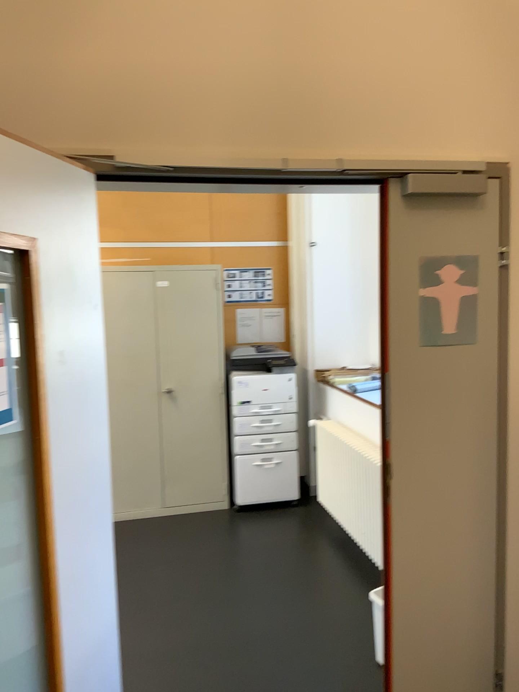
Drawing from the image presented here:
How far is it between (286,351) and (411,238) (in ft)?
10.3

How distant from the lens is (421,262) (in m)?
1.90

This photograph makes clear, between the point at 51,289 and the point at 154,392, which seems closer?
the point at 51,289

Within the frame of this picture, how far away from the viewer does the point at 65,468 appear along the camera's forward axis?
1.40 m

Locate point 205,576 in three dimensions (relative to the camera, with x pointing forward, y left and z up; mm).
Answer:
(3330, 305, -1369)

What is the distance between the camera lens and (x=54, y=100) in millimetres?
1651

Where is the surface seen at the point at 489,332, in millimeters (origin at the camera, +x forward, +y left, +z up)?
(1942, -777, 20)

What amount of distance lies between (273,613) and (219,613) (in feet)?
0.90

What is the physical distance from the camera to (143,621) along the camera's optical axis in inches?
112

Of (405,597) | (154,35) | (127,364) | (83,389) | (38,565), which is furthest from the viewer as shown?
(127,364)

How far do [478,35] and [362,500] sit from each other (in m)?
2.55

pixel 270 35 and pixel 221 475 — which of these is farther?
pixel 221 475

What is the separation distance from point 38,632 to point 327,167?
58.2 inches

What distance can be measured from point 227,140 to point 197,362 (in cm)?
276

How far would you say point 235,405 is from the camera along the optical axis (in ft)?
14.2

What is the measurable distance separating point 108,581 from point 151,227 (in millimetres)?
3550

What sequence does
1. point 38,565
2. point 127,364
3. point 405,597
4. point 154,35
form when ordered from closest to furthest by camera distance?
point 38,565, point 154,35, point 405,597, point 127,364

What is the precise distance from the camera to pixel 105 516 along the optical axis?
155cm

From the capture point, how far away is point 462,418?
1969 mm

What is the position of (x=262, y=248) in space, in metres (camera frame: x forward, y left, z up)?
(4.93, -0.03, 0.77)

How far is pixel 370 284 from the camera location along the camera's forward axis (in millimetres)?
4672

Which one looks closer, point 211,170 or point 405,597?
point 211,170

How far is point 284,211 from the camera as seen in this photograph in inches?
194
